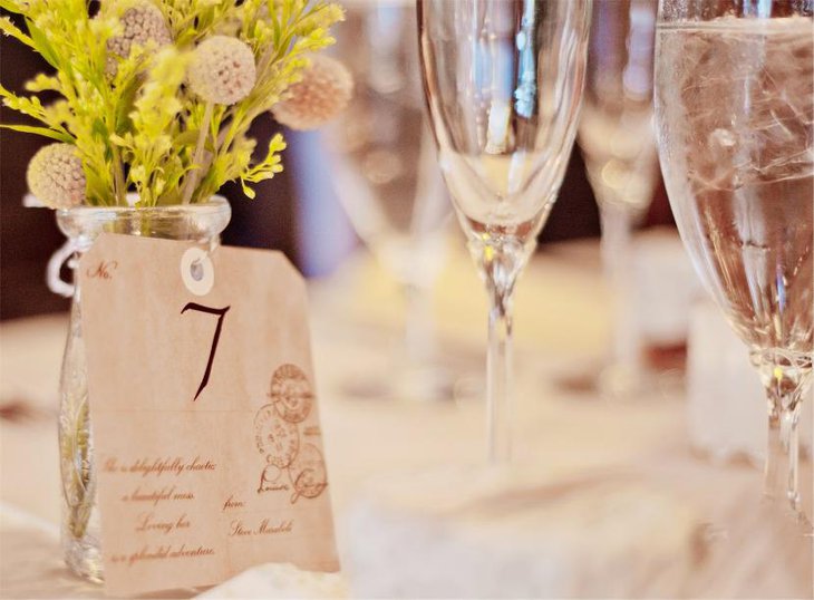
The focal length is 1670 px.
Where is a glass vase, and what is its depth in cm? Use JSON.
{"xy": [75, 357], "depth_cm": 63.2}
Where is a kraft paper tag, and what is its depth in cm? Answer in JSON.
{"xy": [203, 415], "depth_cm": 62.2}
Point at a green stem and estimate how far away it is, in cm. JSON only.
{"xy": [197, 155], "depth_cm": 61.7}
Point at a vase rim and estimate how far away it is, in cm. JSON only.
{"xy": [160, 210], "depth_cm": 62.0}
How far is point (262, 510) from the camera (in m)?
0.632
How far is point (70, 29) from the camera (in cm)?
58.9
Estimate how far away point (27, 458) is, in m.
0.798
